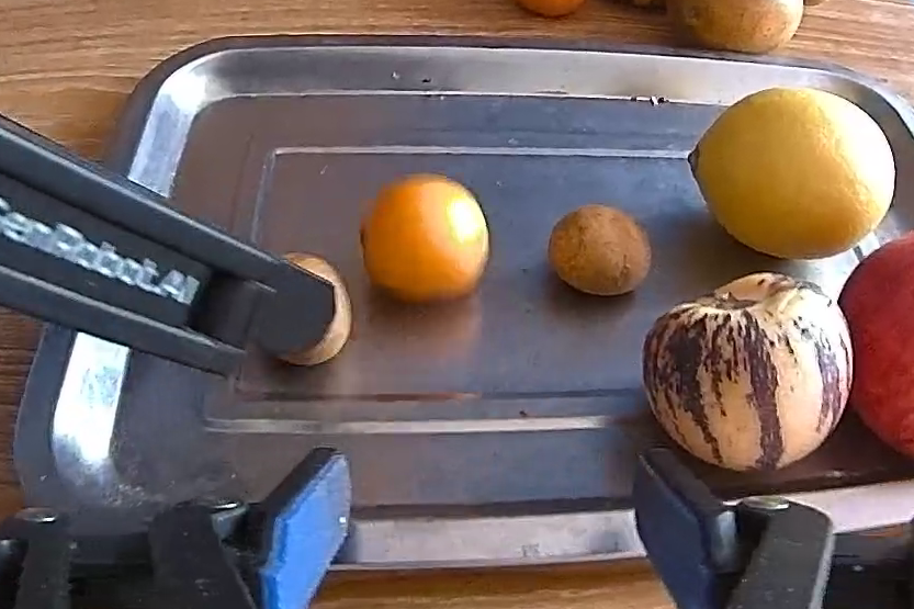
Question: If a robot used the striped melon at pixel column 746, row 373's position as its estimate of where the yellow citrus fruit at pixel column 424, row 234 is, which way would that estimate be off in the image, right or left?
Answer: right

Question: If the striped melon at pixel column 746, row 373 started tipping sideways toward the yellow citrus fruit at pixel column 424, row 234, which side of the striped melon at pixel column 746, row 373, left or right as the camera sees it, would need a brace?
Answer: left

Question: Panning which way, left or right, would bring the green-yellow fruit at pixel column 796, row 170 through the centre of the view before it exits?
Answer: right

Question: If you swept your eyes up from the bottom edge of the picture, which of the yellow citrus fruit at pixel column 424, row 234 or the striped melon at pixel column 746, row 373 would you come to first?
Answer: the striped melon

